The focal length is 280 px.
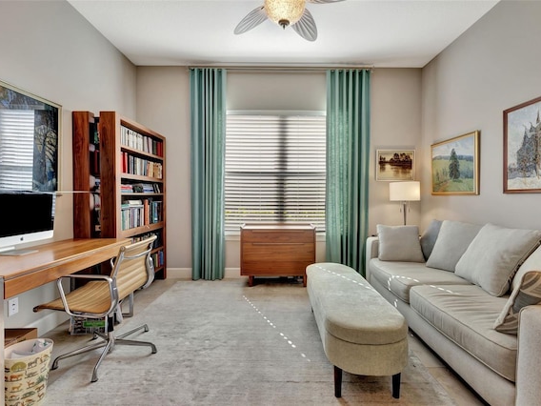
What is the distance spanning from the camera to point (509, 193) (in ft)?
8.27

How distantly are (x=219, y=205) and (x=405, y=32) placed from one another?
3.10 meters

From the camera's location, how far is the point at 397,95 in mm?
4064

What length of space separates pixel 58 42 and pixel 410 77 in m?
4.25

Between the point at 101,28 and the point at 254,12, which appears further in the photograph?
the point at 101,28

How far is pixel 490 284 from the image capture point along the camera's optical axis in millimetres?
2022

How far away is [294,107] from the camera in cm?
409

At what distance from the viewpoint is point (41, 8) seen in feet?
7.91

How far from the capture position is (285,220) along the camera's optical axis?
4.17 m

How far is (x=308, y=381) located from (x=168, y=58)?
4047 mm

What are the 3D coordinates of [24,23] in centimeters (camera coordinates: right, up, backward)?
(-193, 141, -225)

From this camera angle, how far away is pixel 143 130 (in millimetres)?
3435

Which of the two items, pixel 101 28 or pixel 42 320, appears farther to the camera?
pixel 101 28

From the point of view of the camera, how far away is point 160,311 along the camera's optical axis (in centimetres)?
292

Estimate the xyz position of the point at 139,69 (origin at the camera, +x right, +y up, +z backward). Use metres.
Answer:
(-1.88, 1.93, -4.11)

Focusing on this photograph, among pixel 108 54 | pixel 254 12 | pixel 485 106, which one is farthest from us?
pixel 108 54

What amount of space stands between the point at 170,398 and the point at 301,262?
2279 millimetres

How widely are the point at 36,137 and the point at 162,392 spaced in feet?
7.14

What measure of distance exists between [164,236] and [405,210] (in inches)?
132

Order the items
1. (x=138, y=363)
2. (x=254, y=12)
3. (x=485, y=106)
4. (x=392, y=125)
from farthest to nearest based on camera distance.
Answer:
(x=392, y=125) > (x=485, y=106) > (x=254, y=12) > (x=138, y=363)

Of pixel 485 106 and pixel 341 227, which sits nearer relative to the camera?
pixel 485 106

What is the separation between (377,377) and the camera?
180 centimetres

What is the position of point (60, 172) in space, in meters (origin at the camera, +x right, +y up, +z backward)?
(-1.91, 0.27, -2.61)
